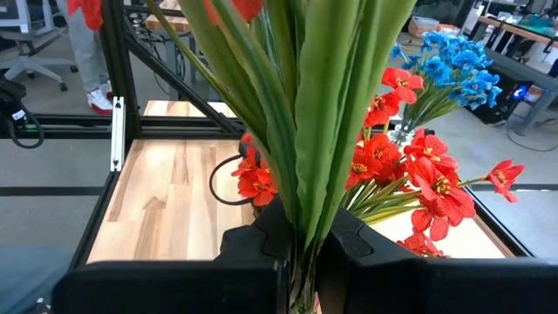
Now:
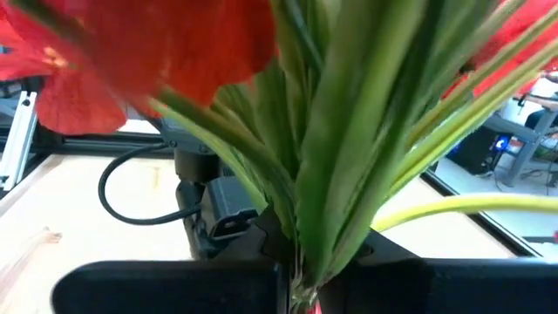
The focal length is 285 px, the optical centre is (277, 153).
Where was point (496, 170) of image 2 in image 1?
[510, 119]
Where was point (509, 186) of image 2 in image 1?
[520, 135]
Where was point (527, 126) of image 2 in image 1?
[550, 74]
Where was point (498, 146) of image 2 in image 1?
[515, 94]
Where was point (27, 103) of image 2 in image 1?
[119, 105]
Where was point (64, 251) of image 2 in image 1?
[172, 213]
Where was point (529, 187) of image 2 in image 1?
[541, 135]
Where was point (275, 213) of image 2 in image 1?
on the gripper
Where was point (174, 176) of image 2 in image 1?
[226, 154]
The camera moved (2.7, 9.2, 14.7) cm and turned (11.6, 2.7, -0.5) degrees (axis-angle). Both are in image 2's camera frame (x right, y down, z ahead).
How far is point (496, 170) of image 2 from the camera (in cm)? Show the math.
In image 1: (510, 119)
Lens distortion: small
Without the rotation = (510, 119) rotated by (-11.6, -2.7, 0.5) degrees = (488, 179)
Parallax in y = 179 − 170 = 9 px, too small to triangulate
Estimated depth ≈ 294.1 cm
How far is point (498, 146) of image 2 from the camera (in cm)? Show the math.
In image 1: (515, 94)
Lens distortion: small
Without the rotation = (515, 94) rotated by (-11.6, -2.7, 0.5) degrees = (489, 155)
Parallax in x = 489 − 498 = -9 px, too small to triangulate
Estimated depth ≈ 272.7 cm
